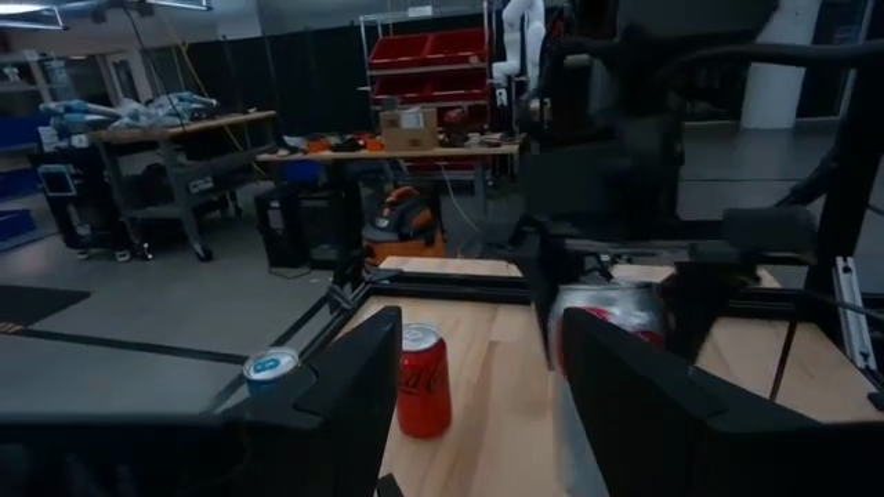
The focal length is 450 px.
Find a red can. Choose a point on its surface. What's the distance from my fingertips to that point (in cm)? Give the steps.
Where the fingertips would meet: at (486, 331), depth ≈ 11.0 cm
Red can: at (423, 380), depth ≈ 47.1 cm
Forward = object depth - fingertip depth = 47.1 - 11.0 = 36.1 cm
Right of the fingertips ≈ -3.3 cm
Down from the fingertips ≈ 11.5 cm
Straight-line distance = sqrt(forward^2 + right^2 + down^2) = sqrt(36.1^2 + (-3.3)^2 + 11.5^2) = 38.0 cm
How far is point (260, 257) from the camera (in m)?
3.373
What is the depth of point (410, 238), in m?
2.307
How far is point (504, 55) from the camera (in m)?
2.550
